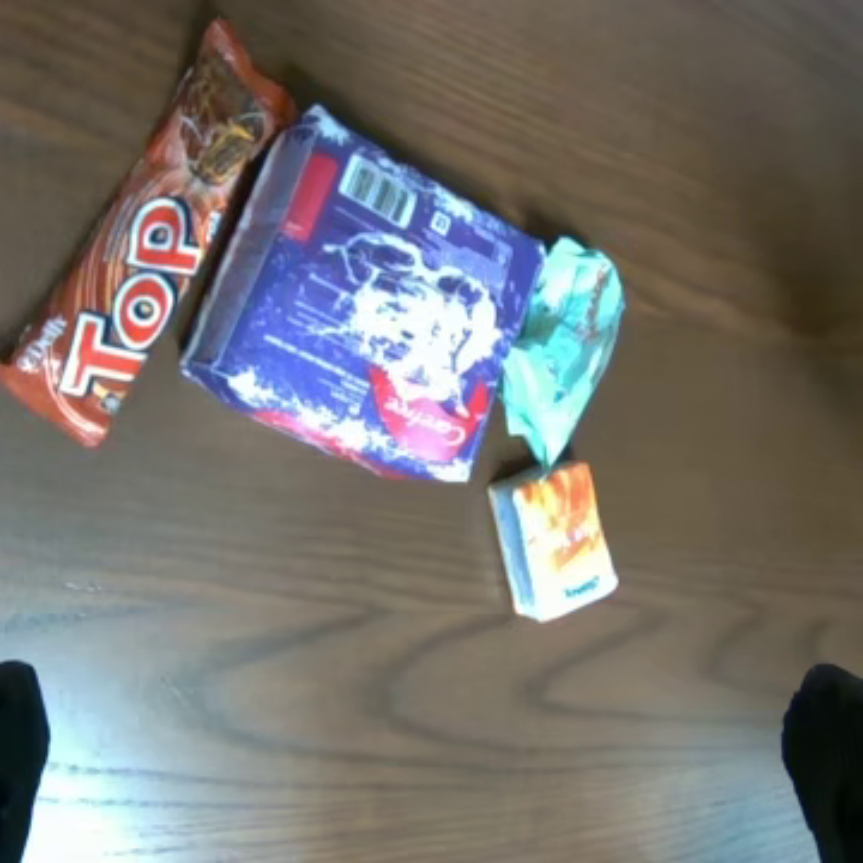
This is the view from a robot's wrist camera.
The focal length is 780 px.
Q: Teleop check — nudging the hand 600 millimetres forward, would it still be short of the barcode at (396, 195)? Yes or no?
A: no
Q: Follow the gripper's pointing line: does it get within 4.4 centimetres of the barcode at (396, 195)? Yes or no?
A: yes
